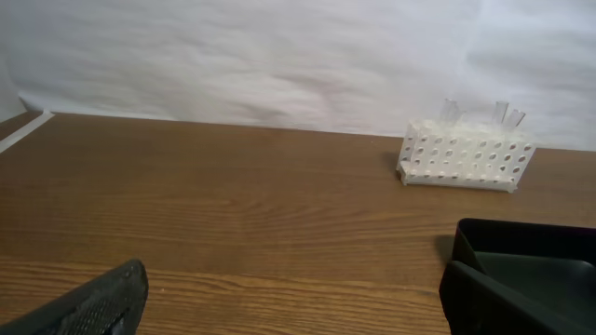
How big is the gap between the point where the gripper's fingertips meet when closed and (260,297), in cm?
21.3

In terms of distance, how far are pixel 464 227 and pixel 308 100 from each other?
377 mm

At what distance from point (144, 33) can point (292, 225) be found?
0.46 metres

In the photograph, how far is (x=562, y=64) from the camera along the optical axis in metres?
0.56

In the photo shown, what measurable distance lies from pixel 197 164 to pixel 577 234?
1.663 feet

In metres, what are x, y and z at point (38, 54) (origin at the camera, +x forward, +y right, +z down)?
(0.585, -0.495, -0.223)

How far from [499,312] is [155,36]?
64.1 cm

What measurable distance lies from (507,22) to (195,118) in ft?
2.02

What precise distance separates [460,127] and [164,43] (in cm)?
53.7

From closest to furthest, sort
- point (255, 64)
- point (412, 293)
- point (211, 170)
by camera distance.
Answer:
1. point (412, 293)
2. point (211, 170)
3. point (255, 64)

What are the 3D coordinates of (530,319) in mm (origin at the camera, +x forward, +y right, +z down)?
(63, 50, 32)

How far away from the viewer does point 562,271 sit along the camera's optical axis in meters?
0.33

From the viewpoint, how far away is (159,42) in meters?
0.57

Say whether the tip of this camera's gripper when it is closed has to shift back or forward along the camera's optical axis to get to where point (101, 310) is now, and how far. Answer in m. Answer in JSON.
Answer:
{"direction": "back", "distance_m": 0.019}

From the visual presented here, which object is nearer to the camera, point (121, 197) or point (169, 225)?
point (169, 225)

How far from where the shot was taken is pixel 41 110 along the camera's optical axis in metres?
0.65

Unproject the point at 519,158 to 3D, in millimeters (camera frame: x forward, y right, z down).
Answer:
(450, 343, -15)

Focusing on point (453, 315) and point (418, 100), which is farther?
point (418, 100)

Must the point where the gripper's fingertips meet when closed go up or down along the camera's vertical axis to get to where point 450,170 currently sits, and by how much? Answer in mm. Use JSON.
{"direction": "up", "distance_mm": 32}

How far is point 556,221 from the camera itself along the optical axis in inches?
16.30

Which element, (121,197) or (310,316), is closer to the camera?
(310,316)

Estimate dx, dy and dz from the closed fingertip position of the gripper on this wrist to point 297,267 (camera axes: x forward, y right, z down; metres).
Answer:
(0.227, 0.006, 0.071)

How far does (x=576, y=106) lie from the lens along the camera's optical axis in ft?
1.94

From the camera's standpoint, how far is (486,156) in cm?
45.1

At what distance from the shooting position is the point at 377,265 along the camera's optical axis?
1.086 feet

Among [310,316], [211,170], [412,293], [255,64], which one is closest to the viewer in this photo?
[310,316]

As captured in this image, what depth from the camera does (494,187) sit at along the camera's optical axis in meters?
0.47
